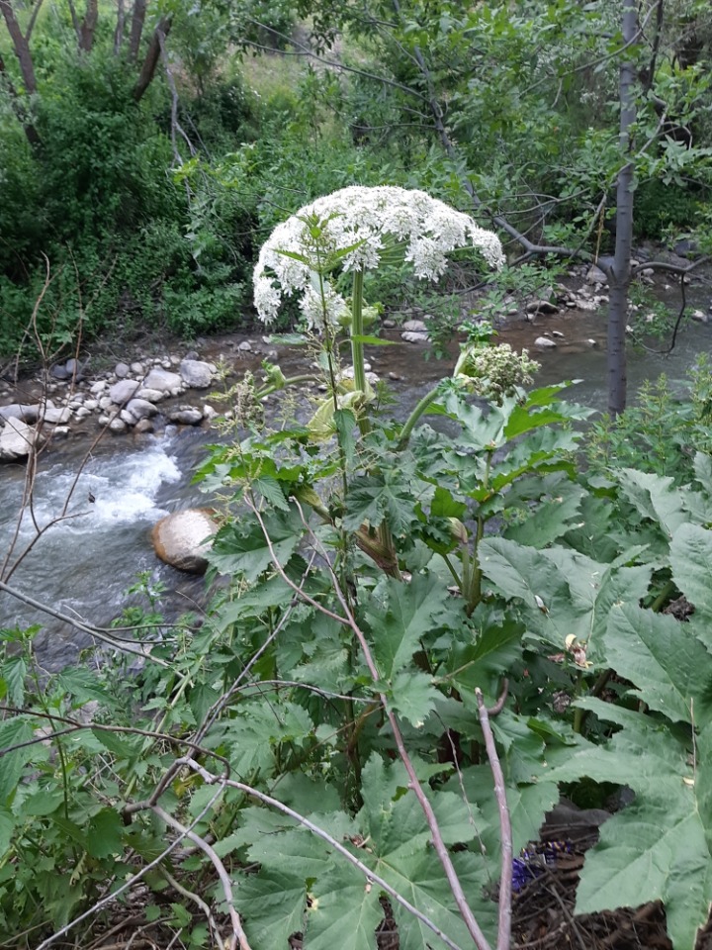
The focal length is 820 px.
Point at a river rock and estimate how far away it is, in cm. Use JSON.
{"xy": [185, 539], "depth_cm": 489.5}
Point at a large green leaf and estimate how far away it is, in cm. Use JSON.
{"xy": [561, 590], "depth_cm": 149.9}
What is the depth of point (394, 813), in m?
1.28
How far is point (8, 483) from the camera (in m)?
5.75
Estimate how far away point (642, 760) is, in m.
1.24
